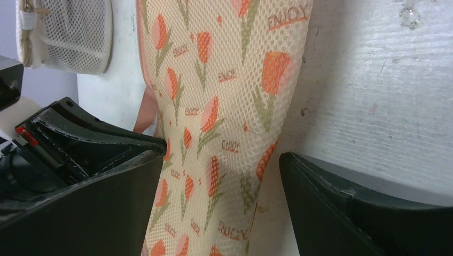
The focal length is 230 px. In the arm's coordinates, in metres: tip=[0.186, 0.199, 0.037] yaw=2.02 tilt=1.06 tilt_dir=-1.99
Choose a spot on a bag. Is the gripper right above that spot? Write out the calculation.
Bag: pixel (63, 26)
Where the gripper would land: (221, 155)
Offset right in the image ≈ -0.313 m
Offset up in the image ≈ 0.139 m
Image right, in the arm's axes = (cos(yaw), sin(yaw)) = (cos(2.02), sin(2.02)) = (-0.434, 0.901)
Image up, in the arm's axes = (-sin(yaw), cos(yaw)) = (-0.901, -0.434)
Move = offset right × image right + offset up × image up = -0.313 × (-0.434, 0.901) + 0.139 × (-0.901, -0.434) = (0.011, -0.342) m
New position = tip + move = (0.186, 0.199) + (0.011, -0.342) = (0.197, -0.143) m
Length of the move = √(0.011² + (-0.342)²) = 0.342 m
Lined up (within 0.02 m)? 0.342 ≥ 0.02, so no
